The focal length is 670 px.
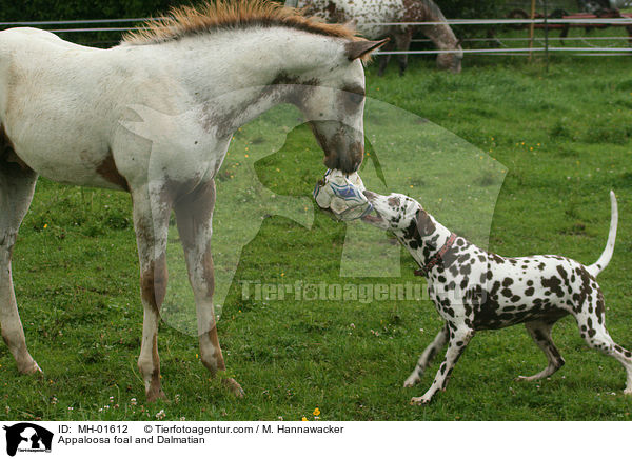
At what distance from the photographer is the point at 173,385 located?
5461 millimetres

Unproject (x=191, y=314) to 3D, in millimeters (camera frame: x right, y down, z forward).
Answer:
(-1286, 874, 6910)

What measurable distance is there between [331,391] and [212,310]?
117 centimetres

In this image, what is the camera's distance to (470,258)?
5234 mm

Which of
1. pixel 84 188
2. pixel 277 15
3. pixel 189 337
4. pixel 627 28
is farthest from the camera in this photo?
pixel 627 28

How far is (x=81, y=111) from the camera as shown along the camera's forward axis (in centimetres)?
474

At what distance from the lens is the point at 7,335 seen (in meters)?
5.71

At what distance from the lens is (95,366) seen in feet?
19.3

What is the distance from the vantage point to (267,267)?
319 inches

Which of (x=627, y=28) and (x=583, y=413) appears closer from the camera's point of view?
(x=583, y=413)

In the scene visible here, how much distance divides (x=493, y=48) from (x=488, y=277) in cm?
1441

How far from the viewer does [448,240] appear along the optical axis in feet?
17.2

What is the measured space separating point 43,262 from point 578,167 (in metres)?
8.24

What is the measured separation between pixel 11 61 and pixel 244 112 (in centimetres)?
187

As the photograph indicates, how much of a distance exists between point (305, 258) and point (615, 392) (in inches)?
159

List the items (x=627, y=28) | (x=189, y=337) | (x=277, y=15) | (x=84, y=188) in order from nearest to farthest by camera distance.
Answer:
(x=277, y=15), (x=189, y=337), (x=84, y=188), (x=627, y=28)

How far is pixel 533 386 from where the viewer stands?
17.7 feet

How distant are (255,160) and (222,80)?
244 inches

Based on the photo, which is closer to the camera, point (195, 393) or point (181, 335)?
point (195, 393)

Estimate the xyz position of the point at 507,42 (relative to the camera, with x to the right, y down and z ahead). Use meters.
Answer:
(5.33, -5.22, 18.70)

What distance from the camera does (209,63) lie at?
15.6 feet

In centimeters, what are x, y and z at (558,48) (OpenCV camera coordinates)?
(579, -431, 1600)

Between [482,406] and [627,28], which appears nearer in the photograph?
[482,406]
